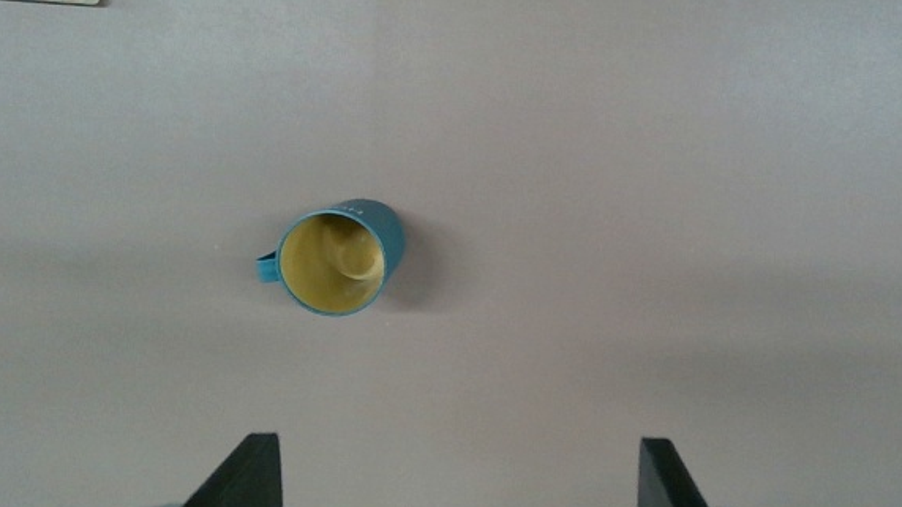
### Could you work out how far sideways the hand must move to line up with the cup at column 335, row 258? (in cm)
Should be 13.6 centimeters to the left.

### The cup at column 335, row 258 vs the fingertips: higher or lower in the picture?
In the picture, the cup at column 335, row 258 appears higher than the fingertips.

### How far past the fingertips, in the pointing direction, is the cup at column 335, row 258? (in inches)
Approx. 14.9 inches.

